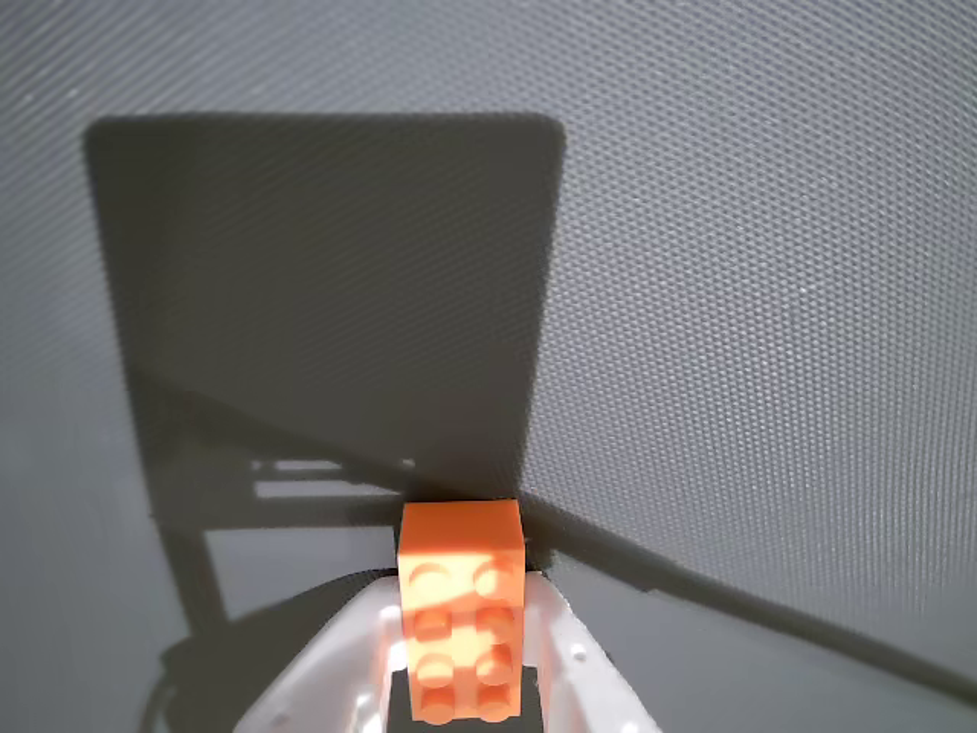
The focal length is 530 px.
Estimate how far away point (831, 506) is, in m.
0.088
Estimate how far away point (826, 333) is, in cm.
7.7
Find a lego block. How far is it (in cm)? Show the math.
Pixel: (460, 626)
Opposite edges: (402, 614), (523, 610)
Size in pixels = sqrt((523 - 402)^2 + (614 - 610)^2) = 121 px
Actual size: about 1.9 cm
Depth = focal length * actual size / size in pixels = 530 * 1.9 / 121 = 8.3 cm
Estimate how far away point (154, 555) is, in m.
0.095
